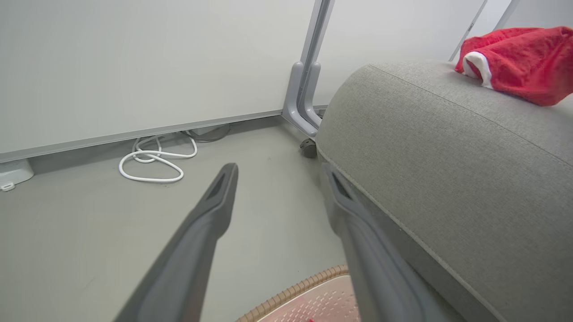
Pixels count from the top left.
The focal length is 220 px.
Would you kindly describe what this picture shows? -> Two dark gripper fingers reach over a grey floor, with a grey upholstered piece holding a red and white cloth on the right, a looped cable near a white panel, and the rim of a round woven-edged item at the bottom.
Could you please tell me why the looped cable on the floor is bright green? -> It's actually white, not green.
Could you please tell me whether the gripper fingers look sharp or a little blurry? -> A little blurry.
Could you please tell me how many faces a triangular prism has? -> Five faces.
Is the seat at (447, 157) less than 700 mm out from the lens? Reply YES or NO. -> YES
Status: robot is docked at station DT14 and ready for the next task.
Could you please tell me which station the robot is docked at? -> The robot is docked at station DT14.
